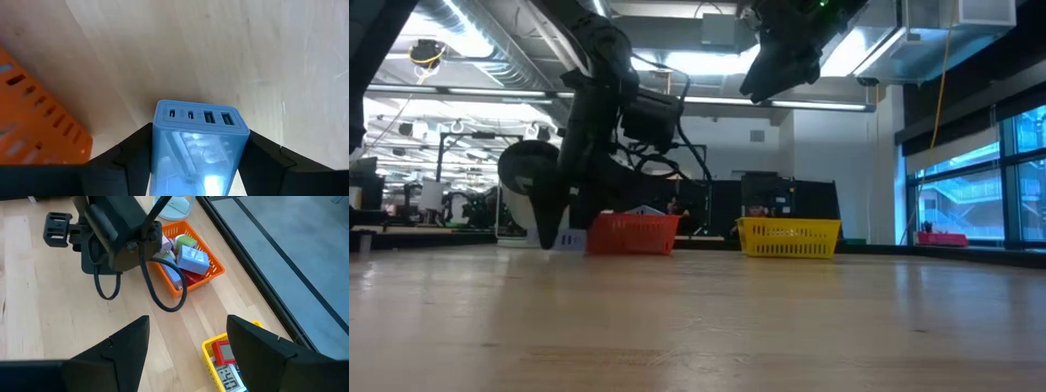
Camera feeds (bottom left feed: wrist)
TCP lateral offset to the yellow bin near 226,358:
right 6.9 cm
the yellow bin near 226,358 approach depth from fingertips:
11.8 cm
